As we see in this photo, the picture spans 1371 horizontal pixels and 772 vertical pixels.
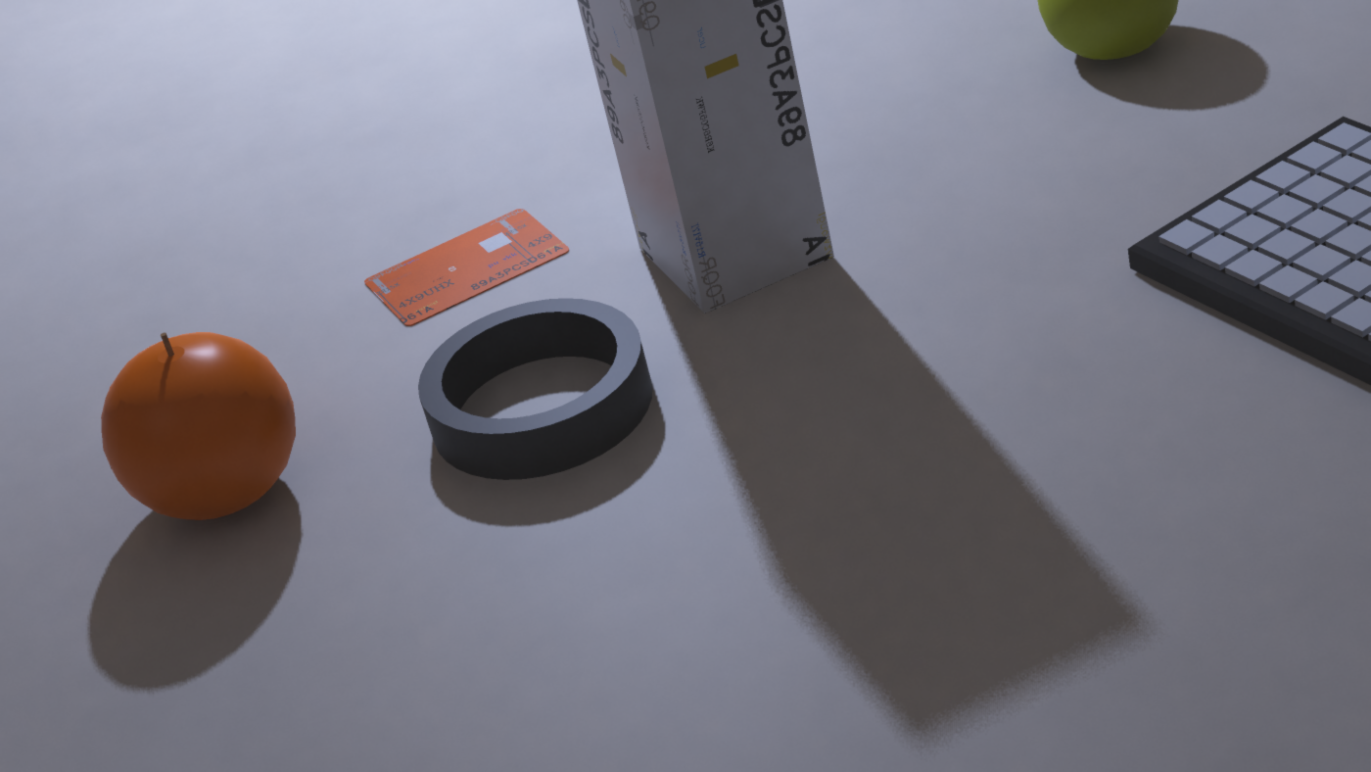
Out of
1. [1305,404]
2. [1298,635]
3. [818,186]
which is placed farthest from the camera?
[818,186]

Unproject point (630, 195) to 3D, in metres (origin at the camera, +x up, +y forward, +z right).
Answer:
(0.086, 1.139, -0.025)

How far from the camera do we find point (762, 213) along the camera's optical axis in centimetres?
109.4

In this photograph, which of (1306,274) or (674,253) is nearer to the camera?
(1306,274)

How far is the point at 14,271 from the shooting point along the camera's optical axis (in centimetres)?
126.6

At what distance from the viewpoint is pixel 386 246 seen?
121.1 centimetres

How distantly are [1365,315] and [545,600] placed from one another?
13.26 inches

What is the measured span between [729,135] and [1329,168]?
255 millimetres

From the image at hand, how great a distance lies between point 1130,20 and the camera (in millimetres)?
1179

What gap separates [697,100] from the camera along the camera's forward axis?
1.054 metres

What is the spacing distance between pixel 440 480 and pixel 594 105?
30.6 centimetres

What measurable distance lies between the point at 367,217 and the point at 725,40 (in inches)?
10.43

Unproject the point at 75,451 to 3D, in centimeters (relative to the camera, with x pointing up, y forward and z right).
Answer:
(-2.9, 112.0, -27.1)

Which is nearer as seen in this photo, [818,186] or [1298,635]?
[1298,635]

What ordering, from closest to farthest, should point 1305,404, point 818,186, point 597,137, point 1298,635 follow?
point 1298,635, point 1305,404, point 818,186, point 597,137

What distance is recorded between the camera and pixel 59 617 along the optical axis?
40.22 inches

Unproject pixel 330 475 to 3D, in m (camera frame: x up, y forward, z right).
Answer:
(-0.038, 1.064, -0.150)

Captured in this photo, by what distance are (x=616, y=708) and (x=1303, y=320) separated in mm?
314

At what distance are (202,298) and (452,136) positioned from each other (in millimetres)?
163

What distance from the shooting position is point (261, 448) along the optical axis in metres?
1.024

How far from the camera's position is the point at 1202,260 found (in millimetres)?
1036

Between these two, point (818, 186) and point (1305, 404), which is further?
point (818, 186)

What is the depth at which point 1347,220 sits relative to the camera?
1039 millimetres
